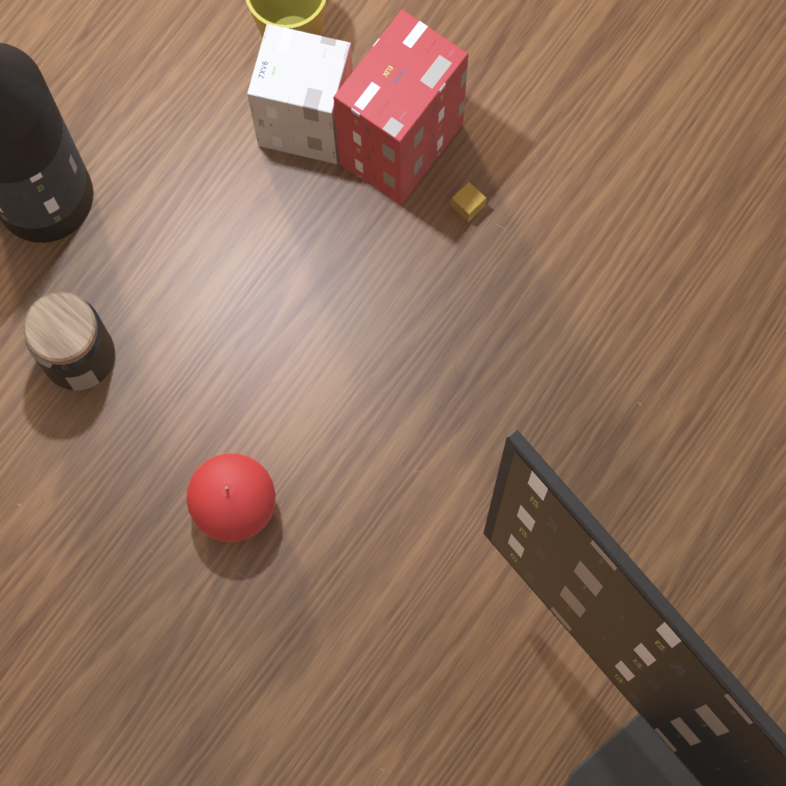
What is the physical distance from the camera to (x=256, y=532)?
1.593 m

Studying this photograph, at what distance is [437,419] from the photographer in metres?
1.650

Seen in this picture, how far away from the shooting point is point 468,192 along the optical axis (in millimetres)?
1675

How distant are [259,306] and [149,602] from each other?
274 mm

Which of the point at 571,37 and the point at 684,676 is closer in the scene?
the point at 684,676

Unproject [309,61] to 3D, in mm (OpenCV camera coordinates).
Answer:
(-70, -276, 1597)

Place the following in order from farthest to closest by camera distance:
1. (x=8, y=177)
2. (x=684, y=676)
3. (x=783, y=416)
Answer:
(x=783, y=416)
(x=8, y=177)
(x=684, y=676)

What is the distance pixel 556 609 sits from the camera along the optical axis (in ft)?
4.821

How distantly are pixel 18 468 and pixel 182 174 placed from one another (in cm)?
29.8

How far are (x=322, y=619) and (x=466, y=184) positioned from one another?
15.68 inches

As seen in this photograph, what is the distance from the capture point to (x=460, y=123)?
1.703m

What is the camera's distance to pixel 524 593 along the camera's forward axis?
1615 millimetres

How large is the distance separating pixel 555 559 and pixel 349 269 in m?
0.451

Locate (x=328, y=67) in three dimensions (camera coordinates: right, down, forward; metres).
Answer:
(-0.054, -0.271, 1.596)

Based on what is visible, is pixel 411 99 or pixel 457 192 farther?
pixel 457 192

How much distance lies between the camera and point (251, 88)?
62.67 inches

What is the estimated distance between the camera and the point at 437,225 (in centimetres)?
169.1
